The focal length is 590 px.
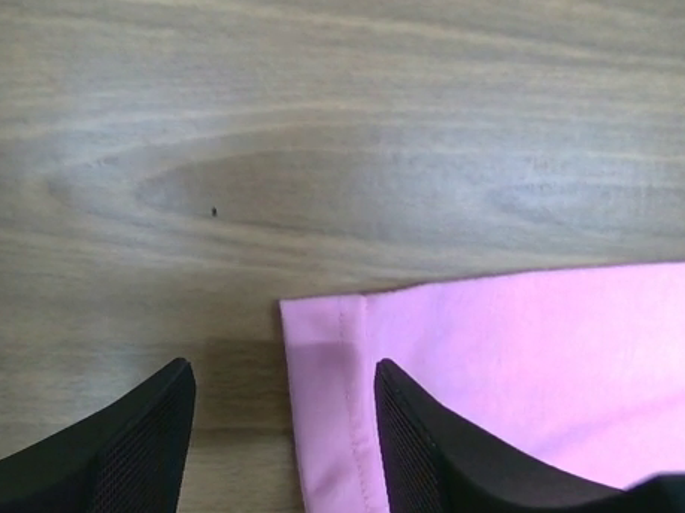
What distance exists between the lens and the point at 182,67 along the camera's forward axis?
15.2 cm

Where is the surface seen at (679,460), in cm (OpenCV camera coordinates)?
(10.9, 6.6, 19.0)

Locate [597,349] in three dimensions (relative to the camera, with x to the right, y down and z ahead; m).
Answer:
(0.078, 0.029, 0.181)

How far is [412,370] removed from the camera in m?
0.172

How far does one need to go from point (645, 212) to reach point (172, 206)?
0.137 meters

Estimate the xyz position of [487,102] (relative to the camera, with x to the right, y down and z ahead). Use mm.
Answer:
(40, -42, 167)

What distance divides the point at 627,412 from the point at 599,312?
0.035 meters

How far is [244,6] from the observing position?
153 millimetres

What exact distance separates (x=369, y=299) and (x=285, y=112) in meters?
0.056

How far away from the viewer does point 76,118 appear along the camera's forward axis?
0.488 ft

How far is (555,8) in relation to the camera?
0.167m

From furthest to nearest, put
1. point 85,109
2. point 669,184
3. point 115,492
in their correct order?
point 669,184, point 85,109, point 115,492

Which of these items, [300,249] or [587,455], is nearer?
[300,249]

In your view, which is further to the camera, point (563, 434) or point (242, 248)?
point (563, 434)

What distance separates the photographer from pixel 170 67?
0.151m

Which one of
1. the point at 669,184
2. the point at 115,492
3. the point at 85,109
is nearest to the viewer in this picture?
the point at 115,492

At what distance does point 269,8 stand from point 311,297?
0.077m

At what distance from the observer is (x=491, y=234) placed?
0.171 m

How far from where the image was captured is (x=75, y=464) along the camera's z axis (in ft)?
0.254

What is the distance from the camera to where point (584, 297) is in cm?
17.8

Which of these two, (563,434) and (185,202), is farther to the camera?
(563,434)

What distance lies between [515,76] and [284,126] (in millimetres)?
65

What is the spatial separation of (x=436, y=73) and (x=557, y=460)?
0.402 ft
